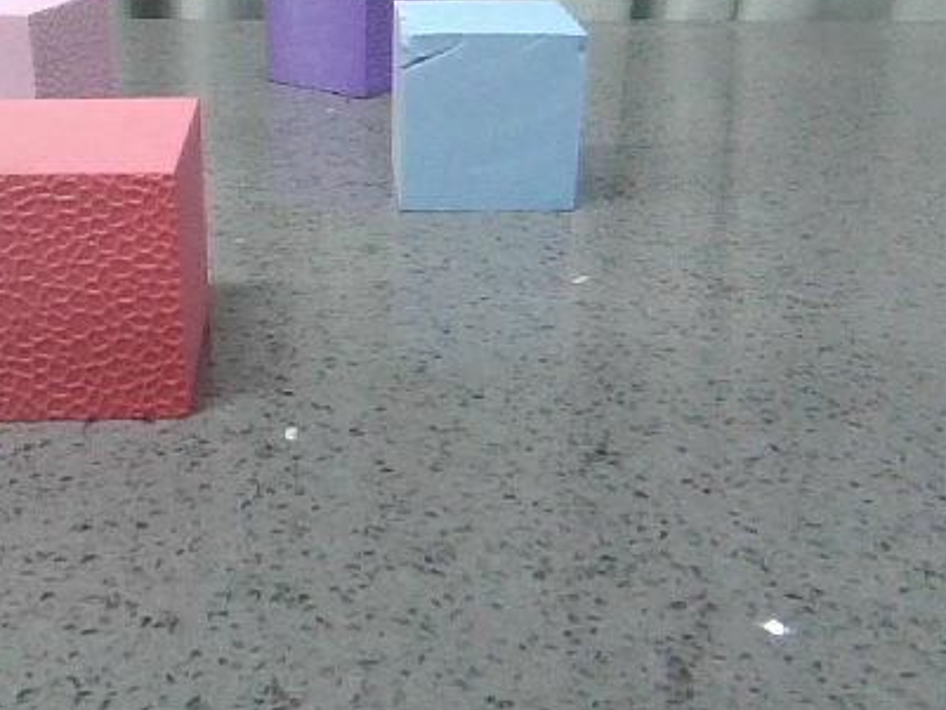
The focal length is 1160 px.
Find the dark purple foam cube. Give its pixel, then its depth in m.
(326, 8), 0.523 m
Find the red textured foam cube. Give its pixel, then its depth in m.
(48, 251), 0.249 m
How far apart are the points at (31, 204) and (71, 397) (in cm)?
4.6
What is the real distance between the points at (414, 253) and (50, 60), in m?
0.15
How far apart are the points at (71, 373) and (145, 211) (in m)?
0.04
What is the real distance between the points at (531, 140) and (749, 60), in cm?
38.7
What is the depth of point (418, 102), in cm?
37.7
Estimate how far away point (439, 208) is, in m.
0.39
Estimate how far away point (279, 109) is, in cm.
55.9
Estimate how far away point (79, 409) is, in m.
0.26
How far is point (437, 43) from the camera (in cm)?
37.1
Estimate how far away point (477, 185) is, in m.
0.39
